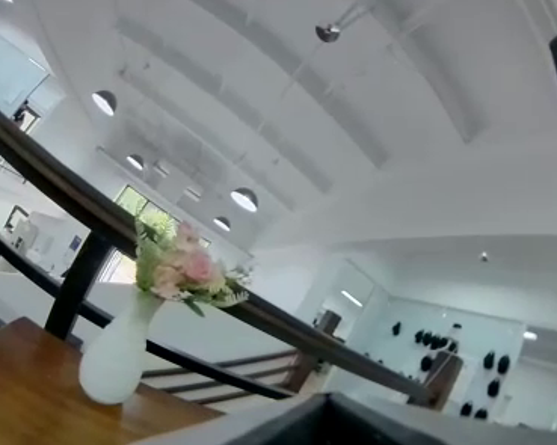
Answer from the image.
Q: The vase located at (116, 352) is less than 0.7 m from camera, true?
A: Yep.
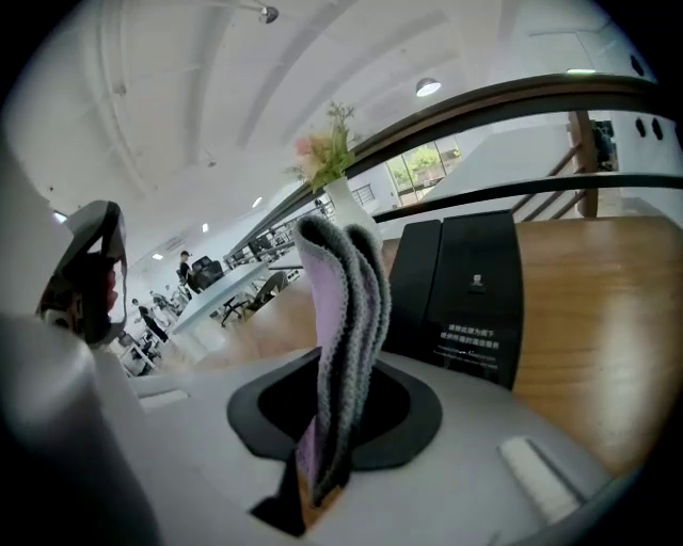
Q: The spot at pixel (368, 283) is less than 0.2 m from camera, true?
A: Yep.
